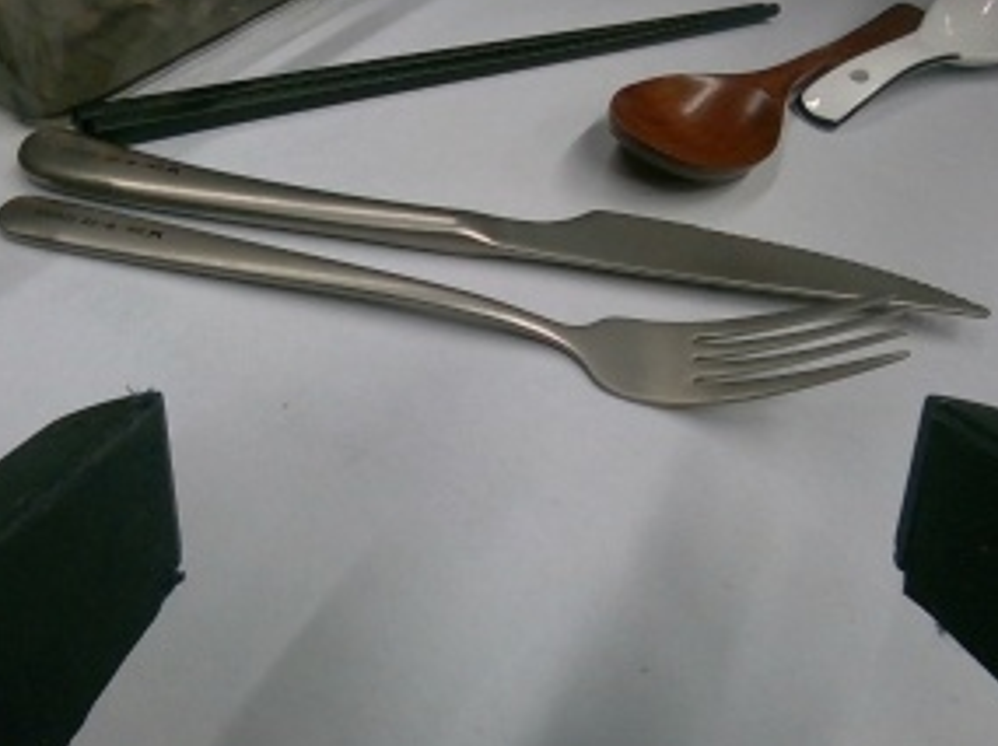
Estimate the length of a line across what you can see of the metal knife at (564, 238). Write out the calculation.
True size ≈ 22.3 cm
Endpoints: (24, 158), (952, 296)
Size in pixels = sqrt((952 - 24)^2 + (296 - 158)^2) = 938 px
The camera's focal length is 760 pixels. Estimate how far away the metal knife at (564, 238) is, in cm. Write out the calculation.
Distance = focal length * true size / size in pixels = 760 * 22.3 / 938 = 18.1 cm
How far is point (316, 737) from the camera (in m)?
0.114
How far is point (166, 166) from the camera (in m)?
0.180
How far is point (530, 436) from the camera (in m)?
0.153
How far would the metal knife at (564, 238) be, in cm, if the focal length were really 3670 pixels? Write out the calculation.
Distance = focal length * true size / size in pixels = 3670 * 22.3 / 938 = 87.3 cm
